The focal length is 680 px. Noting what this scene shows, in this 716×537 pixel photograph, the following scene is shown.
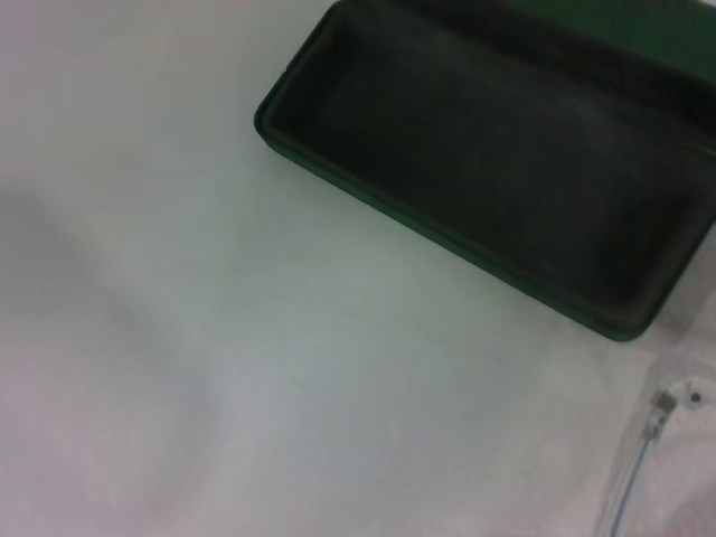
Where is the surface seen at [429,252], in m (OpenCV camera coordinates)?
(0.024, -0.007, 0.253)

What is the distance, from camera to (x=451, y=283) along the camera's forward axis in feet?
0.811

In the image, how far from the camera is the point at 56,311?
0.938 feet

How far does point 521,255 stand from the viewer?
233 millimetres

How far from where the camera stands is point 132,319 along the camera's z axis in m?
0.276

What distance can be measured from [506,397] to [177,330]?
0.130m

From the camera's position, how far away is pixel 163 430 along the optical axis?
25.8 centimetres

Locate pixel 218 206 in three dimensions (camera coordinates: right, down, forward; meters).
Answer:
(-0.061, -0.027, 0.281)

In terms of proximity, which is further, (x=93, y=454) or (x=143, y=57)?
(x=143, y=57)

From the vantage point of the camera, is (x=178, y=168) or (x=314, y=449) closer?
(x=314, y=449)

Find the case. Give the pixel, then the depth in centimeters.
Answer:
[492,168], 24.6 centimeters

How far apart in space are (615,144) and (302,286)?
124 millimetres

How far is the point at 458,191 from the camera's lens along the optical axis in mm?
246

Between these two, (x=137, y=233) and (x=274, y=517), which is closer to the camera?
(x=274, y=517)

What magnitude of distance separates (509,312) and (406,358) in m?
0.040

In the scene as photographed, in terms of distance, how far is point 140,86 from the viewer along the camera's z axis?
31.0 cm

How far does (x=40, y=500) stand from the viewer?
26.2cm

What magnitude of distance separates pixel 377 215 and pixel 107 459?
0.456ft
